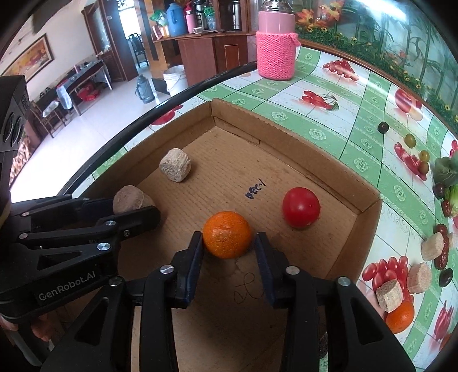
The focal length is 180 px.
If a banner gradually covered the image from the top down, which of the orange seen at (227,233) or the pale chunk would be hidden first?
the pale chunk
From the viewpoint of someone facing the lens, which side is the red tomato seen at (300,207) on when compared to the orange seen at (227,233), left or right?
left
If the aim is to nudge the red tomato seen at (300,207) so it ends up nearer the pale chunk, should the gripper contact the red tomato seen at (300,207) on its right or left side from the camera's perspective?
right
